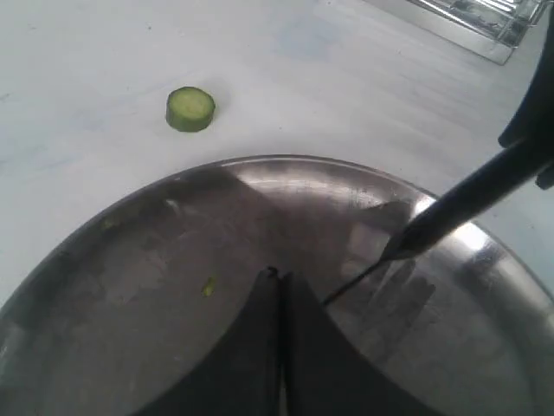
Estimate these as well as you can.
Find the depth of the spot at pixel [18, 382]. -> about 167mm
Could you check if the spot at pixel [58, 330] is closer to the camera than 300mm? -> yes
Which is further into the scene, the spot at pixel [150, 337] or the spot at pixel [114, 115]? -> the spot at pixel [114, 115]
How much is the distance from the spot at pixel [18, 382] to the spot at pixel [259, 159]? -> about 147mm
